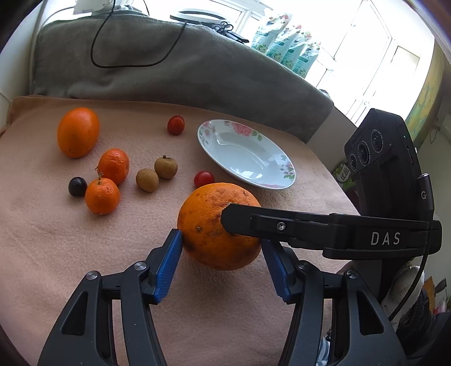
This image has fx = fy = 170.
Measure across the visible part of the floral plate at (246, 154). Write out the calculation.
Physical size ≈ 17.4 cm
Edges: (200, 125), (292, 184)
Apparent size = √((292 − 200)² + (184 − 125)²) = 109 px
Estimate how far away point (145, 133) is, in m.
0.25
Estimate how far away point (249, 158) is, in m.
0.31
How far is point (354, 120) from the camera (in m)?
1.48
